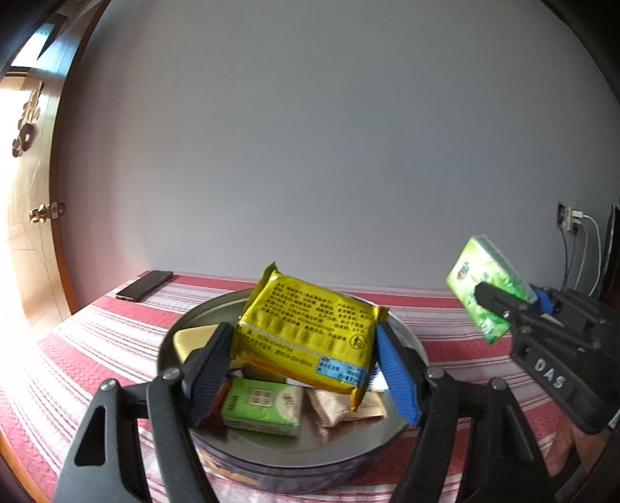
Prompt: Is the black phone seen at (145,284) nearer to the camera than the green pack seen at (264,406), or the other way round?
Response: green pack

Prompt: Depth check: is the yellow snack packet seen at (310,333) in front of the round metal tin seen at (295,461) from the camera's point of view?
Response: yes

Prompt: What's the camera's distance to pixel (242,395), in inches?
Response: 7.3

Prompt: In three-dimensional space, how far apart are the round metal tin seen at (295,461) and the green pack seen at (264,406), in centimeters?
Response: 5.6

